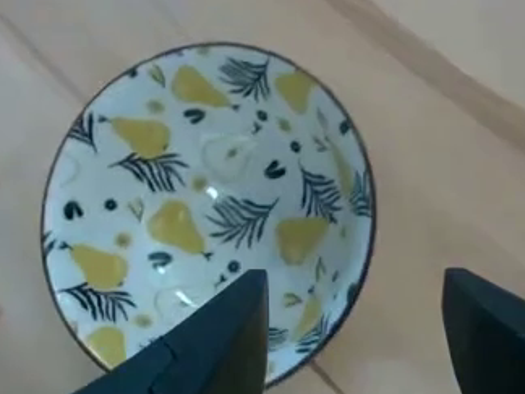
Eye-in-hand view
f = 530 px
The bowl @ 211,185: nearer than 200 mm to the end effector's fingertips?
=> Yes
